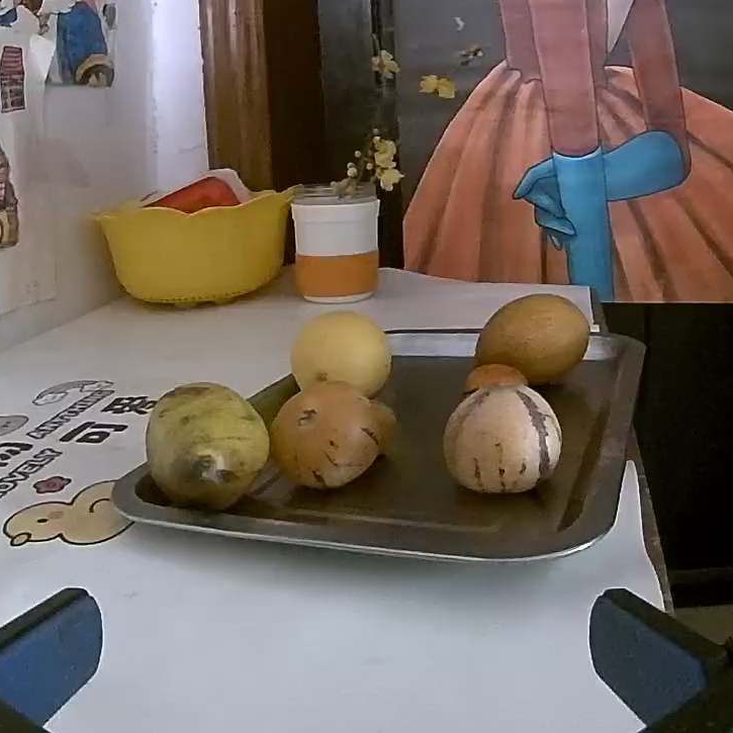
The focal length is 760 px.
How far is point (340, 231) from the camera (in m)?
0.680
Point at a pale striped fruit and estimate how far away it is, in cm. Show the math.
Pixel: (502, 440)
Edge pixels: (479, 493), (528, 385)
Apparent span = sqrt((528 - 479)^2 + (493 - 385)^2) = 119 px
True span: about 4.7 cm
Distance from the camera = focal length * true span / apparent span = 760 * 4.7 / 119 = 30.0 cm
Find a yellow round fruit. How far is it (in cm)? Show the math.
Pixel: (341, 351)
Edge pixels: (292, 345), (390, 358)
Apparent span = sqrt((390 - 292)^2 + (358 - 345)^2) = 99 px
True span: about 5.5 cm
Distance from the camera = focal length * true span / apparent span = 760 * 5.5 / 99 = 42.2 cm
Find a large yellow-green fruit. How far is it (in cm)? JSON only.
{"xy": [207, 444], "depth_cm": 28.6}
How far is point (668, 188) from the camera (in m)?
0.982
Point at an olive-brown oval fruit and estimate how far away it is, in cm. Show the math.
Pixel: (534, 338)
Edge pixels: (487, 320), (584, 353)
Apparent span = sqrt((584 - 487)^2 + (353 - 320)^2) = 102 px
True span: about 5.9 cm
Distance from the camera = focal length * true span / apparent span = 760 * 5.9 / 102 = 44.0 cm
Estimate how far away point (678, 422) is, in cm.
110.7
